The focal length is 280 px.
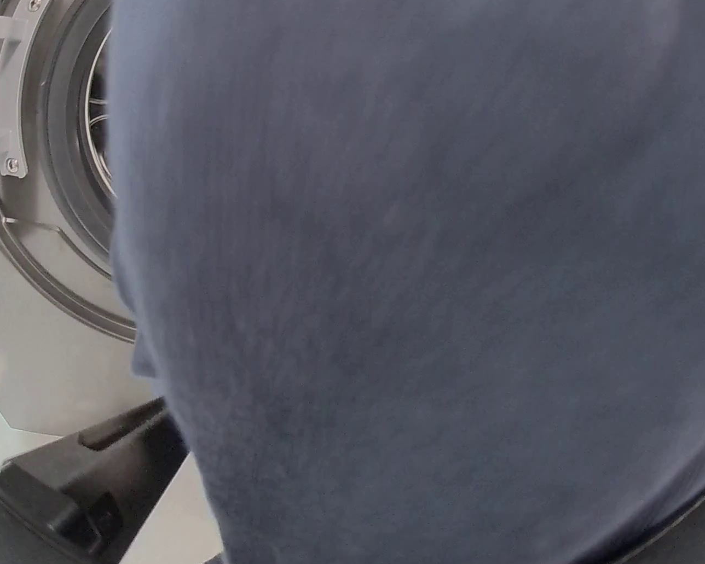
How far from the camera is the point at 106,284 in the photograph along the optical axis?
0.652 feet

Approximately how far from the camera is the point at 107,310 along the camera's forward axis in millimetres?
213

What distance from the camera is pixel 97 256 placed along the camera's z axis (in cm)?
18.1

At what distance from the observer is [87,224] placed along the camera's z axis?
16.5cm

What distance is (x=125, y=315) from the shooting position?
226 mm
